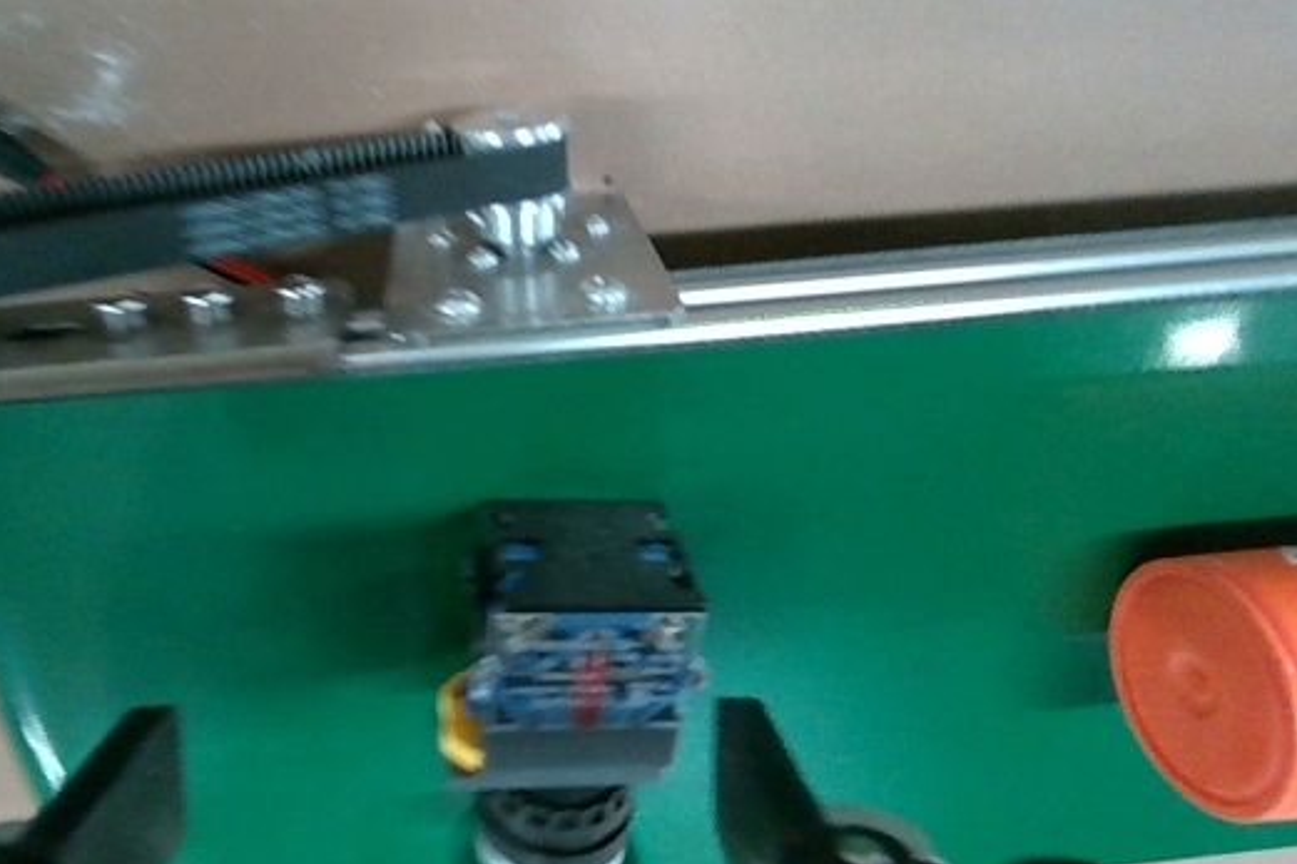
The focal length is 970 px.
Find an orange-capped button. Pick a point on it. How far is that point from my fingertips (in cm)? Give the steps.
Where the fingertips would meet: pixel (452, 729), depth ≈ 16.4 cm
Orange-capped button: pixel (1206, 628), depth ≈ 17.1 cm
Forward = object depth − fingertip depth = 17.1 − 16.4 = 0.7 cm
Right of the fingertips ≈ 13.4 cm
Down from the fingertips ≈ -1.5 cm
Total distance = √(forward² + right² + down²) = √(0.7² + 13.4² + (-1.5)²) = 13.5 cm
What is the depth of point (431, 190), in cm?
16.5
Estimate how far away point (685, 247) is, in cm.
22.0
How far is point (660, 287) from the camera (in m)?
0.164
